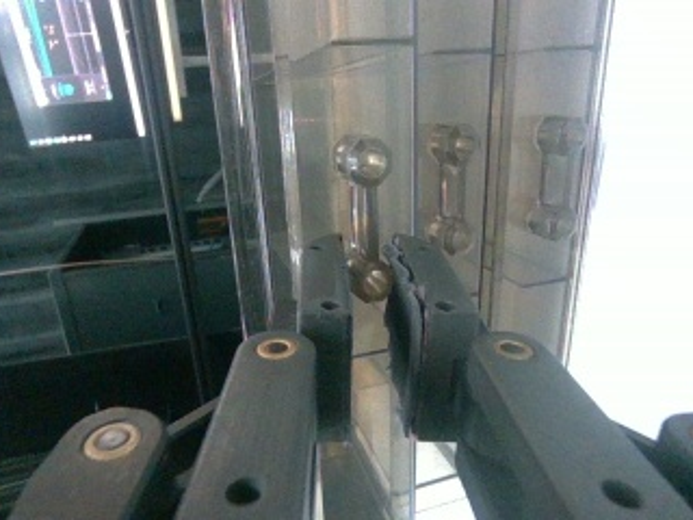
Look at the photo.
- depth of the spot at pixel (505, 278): 147 mm
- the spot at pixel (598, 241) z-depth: 153 mm
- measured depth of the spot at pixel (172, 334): 1393 mm
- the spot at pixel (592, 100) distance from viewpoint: 133 mm
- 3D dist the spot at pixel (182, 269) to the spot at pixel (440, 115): 1033 mm
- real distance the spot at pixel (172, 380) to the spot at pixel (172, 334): 219 mm
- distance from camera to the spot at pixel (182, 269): 1062 mm
